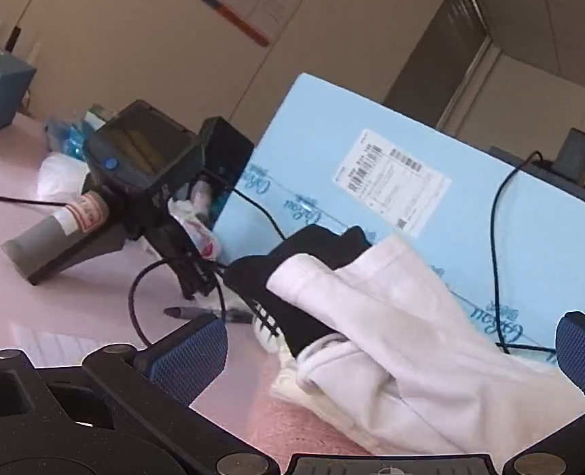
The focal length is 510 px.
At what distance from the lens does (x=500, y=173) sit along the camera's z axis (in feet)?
1.42

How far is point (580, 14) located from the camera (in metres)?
2.49

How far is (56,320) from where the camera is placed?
261mm

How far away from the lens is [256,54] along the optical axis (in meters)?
2.16

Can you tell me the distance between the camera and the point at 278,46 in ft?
7.34

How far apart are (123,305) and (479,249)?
30.0 cm

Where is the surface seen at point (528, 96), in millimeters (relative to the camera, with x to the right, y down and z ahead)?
(1765, -1070, 3439)

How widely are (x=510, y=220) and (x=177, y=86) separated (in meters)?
1.78

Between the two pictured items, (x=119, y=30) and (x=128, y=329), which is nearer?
(x=128, y=329)

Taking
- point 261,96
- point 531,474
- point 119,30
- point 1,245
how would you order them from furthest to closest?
point 261,96 → point 119,30 → point 1,245 → point 531,474

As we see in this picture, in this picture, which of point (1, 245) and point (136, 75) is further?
point (136, 75)

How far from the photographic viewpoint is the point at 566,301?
38.6cm

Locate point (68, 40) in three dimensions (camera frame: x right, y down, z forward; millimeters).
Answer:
(-806, -647, 1548)

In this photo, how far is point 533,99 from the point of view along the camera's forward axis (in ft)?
11.22

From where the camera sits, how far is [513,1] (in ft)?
9.20

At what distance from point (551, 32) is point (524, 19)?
8.32 inches

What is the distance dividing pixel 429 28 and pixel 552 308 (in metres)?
2.91

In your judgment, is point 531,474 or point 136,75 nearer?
point 531,474

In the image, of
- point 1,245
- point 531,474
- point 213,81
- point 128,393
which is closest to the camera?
point 531,474

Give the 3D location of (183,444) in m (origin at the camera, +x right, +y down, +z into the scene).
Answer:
(-0.017, 0.031, 0.070)

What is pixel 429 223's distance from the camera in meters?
0.45

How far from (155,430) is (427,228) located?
40.8cm

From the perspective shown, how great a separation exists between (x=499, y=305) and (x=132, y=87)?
1.74 metres
